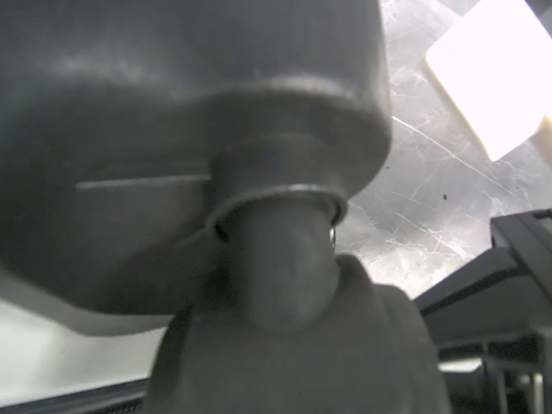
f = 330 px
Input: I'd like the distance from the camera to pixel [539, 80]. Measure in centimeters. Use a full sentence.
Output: Pixel [539, 80] appears at a camera distance of 6.6 cm.
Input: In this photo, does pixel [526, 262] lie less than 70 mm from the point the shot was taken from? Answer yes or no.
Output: No
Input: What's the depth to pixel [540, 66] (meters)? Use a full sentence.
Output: From the lens, pixel [540, 66] is about 0.066 m away.
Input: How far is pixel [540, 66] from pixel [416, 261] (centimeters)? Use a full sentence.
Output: In the real scene, pixel [540, 66] and pixel [416, 261] are separated by 24.4 cm, point to point.
